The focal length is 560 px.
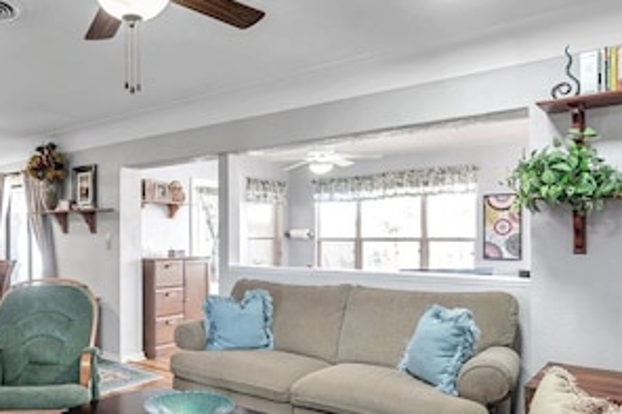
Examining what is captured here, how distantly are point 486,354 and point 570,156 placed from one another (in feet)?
3.56

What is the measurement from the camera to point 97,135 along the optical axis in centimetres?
555

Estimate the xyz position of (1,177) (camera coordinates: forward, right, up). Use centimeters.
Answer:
(686, -420, 41)

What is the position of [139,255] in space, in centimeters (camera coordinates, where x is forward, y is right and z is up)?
(556, -181, -51)

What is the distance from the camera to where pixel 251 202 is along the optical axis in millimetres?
7802

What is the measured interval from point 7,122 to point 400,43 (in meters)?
3.92

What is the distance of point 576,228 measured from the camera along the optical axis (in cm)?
337

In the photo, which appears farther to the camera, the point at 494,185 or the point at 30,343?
the point at 494,185

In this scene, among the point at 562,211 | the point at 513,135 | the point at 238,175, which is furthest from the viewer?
the point at 513,135

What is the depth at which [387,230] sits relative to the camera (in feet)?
26.9

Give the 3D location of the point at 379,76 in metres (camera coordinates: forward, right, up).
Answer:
(3.98, 0.40, 0.86)

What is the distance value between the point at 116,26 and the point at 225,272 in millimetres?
2834

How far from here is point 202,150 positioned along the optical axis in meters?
4.81

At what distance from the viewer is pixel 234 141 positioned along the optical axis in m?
4.65

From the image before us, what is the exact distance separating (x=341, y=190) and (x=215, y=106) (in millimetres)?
3816

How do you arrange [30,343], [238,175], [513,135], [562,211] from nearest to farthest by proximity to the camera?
[30,343] < [562,211] < [238,175] < [513,135]

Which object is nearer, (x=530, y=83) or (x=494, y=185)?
(x=530, y=83)

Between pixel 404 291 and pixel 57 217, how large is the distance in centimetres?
404

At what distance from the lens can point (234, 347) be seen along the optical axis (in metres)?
3.87

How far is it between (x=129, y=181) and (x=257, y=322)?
234 centimetres

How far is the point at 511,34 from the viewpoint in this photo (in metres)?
3.49

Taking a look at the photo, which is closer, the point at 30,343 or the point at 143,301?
the point at 30,343

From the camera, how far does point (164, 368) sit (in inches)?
205
